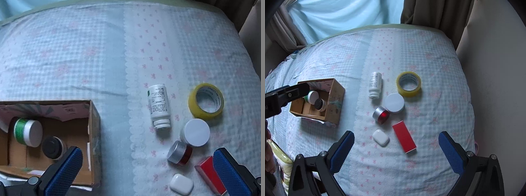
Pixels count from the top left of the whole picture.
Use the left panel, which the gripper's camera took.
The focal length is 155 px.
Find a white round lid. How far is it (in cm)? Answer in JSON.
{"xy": [196, 132], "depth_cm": 33.5}
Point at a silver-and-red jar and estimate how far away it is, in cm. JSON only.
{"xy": [179, 152], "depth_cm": 31.2}
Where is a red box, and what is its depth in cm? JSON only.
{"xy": [209, 175], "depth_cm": 30.3}
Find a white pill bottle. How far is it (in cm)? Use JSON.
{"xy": [159, 106], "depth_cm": 34.3}
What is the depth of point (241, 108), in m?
0.406
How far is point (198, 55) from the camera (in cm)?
45.7
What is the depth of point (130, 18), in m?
0.479
